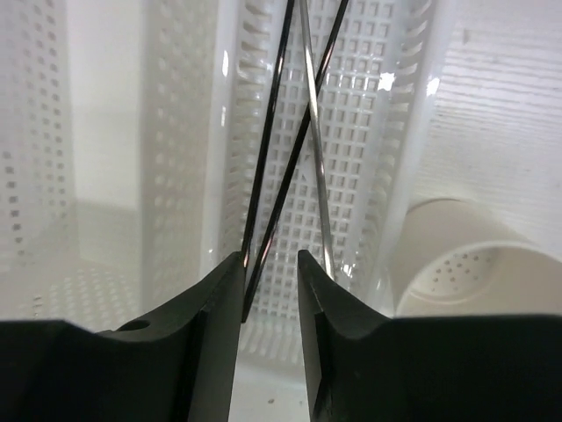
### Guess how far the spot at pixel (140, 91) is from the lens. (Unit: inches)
8.8 inches

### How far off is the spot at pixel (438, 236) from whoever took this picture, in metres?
0.161 metres

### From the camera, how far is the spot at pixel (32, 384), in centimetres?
3.1 centimetres

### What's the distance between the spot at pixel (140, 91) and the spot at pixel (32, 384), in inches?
8.9 inches

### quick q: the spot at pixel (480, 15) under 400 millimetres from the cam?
Yes

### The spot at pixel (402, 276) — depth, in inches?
6.2 inches

